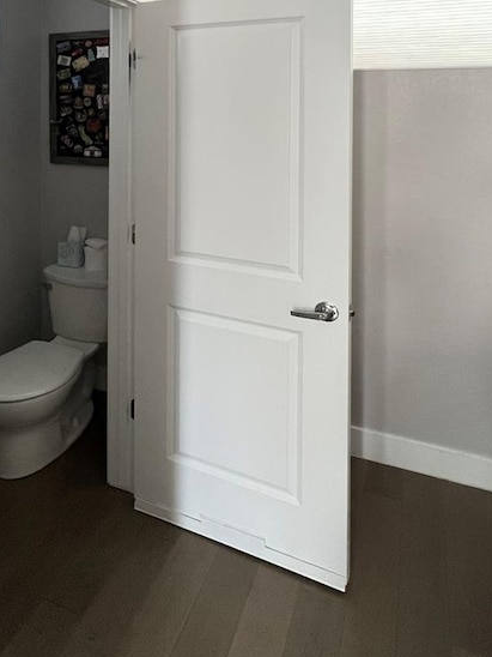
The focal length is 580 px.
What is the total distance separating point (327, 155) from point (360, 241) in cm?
85

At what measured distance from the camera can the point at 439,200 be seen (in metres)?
2.35

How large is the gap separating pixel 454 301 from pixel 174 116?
1.33 m

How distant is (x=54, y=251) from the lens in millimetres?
3156

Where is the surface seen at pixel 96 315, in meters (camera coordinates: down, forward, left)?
(-0.06, 2.79, 0.73)

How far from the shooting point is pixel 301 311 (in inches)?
71.2

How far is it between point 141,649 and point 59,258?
1916 mm

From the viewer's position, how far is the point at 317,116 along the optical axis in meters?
1.69

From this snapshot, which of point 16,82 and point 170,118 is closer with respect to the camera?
point 170,118

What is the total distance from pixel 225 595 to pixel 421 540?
2.49 feet

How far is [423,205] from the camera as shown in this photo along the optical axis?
7.82ft

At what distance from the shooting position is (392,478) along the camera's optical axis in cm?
256

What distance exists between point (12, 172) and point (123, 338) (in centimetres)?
129

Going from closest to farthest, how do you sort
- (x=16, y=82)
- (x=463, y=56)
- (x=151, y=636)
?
(x=151, y=636) < (x=463, y=56) < (x=16, y=82)

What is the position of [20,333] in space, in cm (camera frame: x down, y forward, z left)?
(3, 312, 123)

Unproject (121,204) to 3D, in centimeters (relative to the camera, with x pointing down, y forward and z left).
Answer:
(-47, 215, 47)

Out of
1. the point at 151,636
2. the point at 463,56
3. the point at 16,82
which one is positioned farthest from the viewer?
the point at 16,82

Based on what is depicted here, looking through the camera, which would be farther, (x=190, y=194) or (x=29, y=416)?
(x=29, y=416)

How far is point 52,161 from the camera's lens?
3.04 metres

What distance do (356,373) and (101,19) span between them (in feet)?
7.00

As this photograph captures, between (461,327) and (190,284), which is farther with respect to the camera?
(461,327)

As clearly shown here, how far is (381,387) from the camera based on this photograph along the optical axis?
2597mm

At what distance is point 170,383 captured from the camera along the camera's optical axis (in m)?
2.12
